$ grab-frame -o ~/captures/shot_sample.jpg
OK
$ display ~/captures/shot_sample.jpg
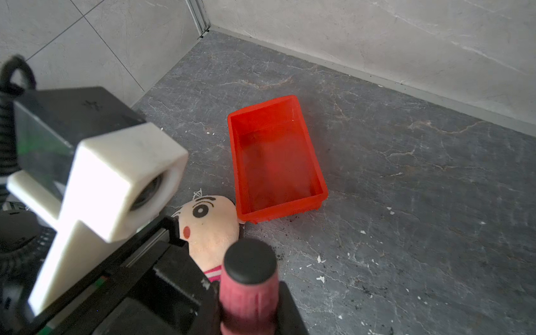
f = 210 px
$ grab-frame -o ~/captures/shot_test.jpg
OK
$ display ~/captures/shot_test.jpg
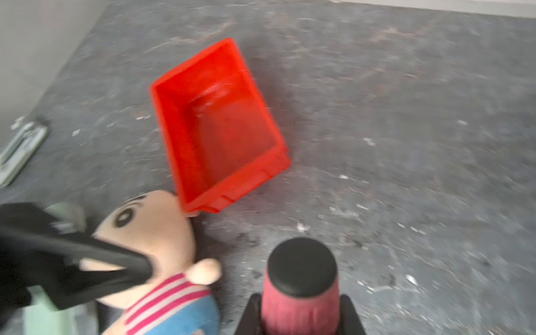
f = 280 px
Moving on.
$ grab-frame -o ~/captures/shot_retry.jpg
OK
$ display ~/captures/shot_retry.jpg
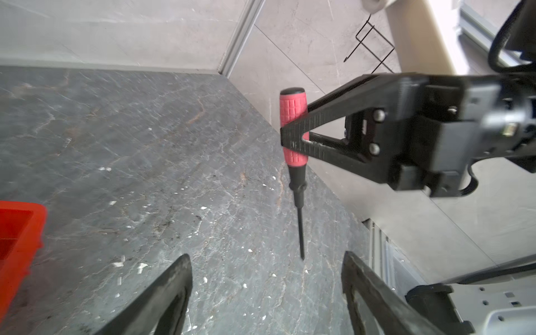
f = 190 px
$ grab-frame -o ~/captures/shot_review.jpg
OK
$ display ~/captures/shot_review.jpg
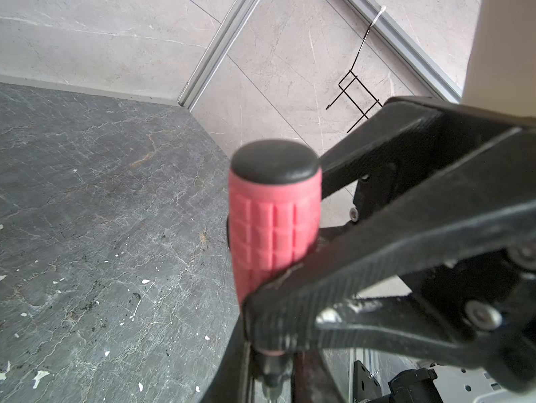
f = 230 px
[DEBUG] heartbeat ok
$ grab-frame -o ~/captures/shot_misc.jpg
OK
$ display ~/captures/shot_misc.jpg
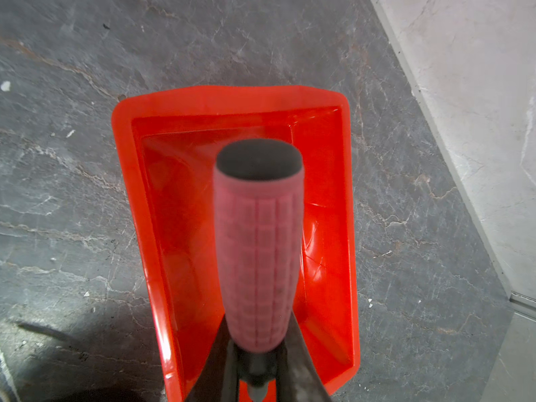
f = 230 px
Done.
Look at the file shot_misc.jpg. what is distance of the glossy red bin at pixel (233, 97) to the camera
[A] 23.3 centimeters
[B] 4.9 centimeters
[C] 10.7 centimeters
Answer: C
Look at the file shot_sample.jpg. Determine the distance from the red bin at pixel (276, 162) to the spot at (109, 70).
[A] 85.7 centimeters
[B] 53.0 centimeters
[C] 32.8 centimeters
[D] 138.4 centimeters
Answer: B
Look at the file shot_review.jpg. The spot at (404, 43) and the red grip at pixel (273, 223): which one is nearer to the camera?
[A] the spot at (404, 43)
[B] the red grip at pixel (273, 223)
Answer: B
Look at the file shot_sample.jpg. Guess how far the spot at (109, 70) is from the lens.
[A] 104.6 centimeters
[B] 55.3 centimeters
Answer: B
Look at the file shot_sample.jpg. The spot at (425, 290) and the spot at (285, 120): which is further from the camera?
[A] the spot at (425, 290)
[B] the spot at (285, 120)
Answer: B
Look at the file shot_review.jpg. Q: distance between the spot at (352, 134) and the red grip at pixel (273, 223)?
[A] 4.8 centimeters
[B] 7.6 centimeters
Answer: A
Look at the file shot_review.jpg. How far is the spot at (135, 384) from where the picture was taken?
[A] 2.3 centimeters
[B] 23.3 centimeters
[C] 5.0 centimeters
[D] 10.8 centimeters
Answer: B
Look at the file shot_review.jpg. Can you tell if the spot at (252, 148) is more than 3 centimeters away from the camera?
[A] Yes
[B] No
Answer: A
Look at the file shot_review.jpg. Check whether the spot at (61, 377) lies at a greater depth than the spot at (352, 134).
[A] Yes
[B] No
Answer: A
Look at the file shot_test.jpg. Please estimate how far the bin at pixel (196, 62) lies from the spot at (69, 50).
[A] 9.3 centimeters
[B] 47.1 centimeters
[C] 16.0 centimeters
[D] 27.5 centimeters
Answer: B
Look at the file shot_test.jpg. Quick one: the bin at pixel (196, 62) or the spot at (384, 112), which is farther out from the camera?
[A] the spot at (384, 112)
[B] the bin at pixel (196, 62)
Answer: B
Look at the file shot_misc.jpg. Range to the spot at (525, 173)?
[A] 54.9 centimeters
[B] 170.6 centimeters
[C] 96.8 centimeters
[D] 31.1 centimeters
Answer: D
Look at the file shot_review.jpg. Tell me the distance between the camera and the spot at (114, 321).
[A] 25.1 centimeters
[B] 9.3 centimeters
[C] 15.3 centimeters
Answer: A
